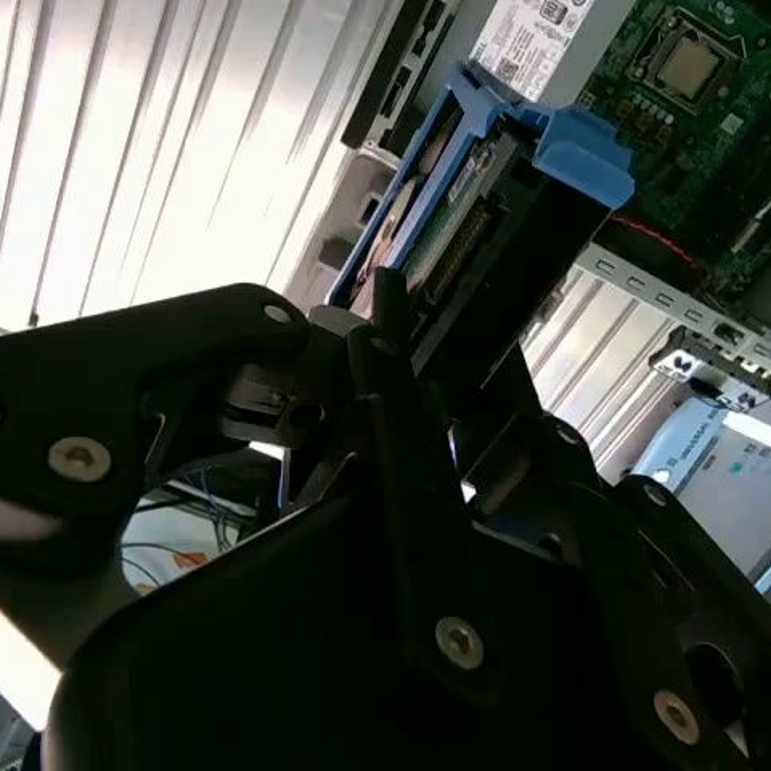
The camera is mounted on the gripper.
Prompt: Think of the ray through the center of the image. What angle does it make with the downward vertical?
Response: 31 degrees

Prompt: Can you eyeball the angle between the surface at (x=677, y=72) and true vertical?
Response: 86 degrees

